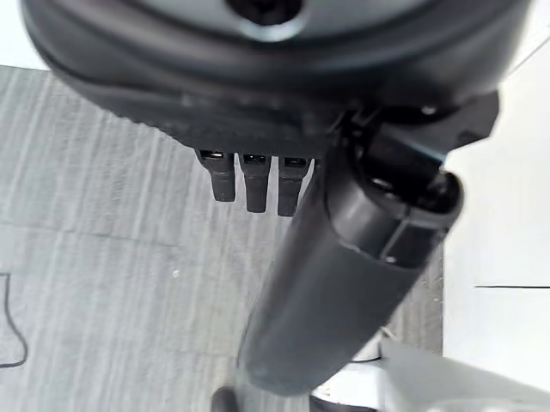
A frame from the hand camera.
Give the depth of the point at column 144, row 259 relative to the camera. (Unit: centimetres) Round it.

64 cm

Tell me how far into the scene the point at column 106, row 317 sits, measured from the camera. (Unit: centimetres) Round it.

61 cm

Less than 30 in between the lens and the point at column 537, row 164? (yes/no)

yes

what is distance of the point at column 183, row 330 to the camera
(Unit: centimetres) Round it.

61 cm

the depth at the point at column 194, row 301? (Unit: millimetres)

622 mm

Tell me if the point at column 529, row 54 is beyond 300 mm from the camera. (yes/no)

yes

